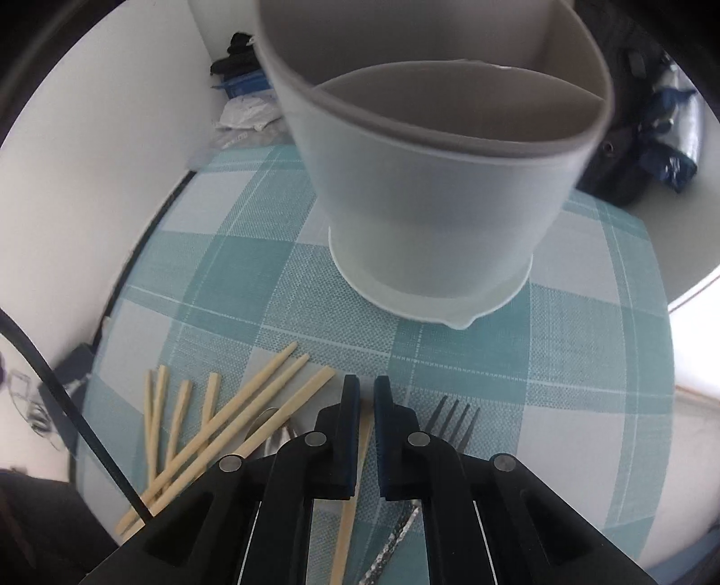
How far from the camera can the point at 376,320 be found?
131 millimetres

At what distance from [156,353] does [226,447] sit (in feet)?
0.283

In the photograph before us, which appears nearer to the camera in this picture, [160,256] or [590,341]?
[590,341]

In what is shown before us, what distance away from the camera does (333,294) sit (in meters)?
0.143

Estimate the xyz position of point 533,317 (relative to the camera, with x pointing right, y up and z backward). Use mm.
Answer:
(87, -3, -124)

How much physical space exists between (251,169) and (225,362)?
0.155 metres

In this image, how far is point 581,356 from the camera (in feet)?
0.383

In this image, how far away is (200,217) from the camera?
177mm

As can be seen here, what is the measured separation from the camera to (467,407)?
11.7 cm

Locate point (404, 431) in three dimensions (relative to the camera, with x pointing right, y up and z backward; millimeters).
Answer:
(13, -40, -85)

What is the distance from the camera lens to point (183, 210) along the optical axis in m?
0.183

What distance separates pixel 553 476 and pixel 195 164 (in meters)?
1.192

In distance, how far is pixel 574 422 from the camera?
10.5 centimetres

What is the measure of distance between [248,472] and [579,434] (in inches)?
5.96

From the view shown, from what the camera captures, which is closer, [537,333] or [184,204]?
[537,333]

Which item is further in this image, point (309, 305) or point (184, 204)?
point (184, 204)

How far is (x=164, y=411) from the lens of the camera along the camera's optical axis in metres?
0.129
